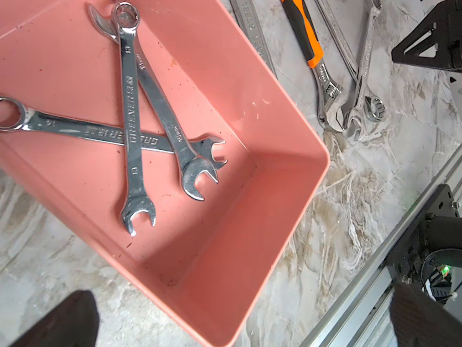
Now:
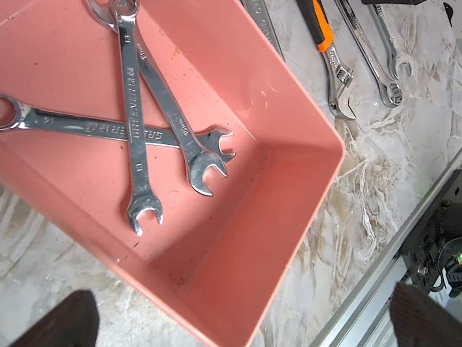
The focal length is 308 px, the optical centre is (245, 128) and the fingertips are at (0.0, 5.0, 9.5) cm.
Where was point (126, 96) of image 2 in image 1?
[124, 103]
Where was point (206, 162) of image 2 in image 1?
[198, 168]
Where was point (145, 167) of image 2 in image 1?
[140, 171]
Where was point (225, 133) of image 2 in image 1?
[217, 141]
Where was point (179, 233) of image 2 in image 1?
[170, 236]
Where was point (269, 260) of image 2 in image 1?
[256, 263]
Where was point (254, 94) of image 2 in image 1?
[246, 105]
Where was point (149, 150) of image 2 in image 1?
[145, 155]
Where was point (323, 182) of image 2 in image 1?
[308, 189]
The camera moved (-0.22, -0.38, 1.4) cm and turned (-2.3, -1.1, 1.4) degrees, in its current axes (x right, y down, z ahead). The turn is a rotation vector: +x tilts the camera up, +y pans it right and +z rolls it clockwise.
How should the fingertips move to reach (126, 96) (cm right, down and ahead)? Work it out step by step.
Match in image 1: (124, 103)
Lens distortion: small
With the camera's turn undone = (124, 103) rotated by (2.3, 1.1, -1.4) degrees = (130, 94)
Shift in x = 130 - 126 = 4 px, too small to triangulate
Estimated depth ≈ 22.1 cm
Right of the camera = (x - centre x) * depth / focal length = (126 - 245) * 22.1 / 308 = -8.5 cm
Down from the camera = (y - centre y) * depth / focal length = (96 - 128) * 22.1 / 308 = -2.3 cm
Offset = (right, down, depth) - fingertips = (-8.5, -2.3, 22.1) - (0.0, 5.0, 9.5) = (-8.5, -7.3, 12.6) cm
Between the fingers? no
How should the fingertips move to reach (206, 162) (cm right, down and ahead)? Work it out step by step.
Match in image 1: (198, 168)
Lens distortion: small
With the camera's turn undone = (198, 168) rotated by (2.3, 1.1, -1.4) degrees = (205, 156)
Shift in y = 156 - 162 = -6 px, too small to triangulate
Estimated depth ≈ 24.6 cm
Right of the camera ≈ -3.1 cm
Down from the camera ≈ 2.5 cm
Offset = (right, down, depth) - fingertips = (-3.1, 2.5, 24.6) - (0.0, 5.0, 9.5) = (-3.1, -2.5, 15.1) cm
Between the fingers? no
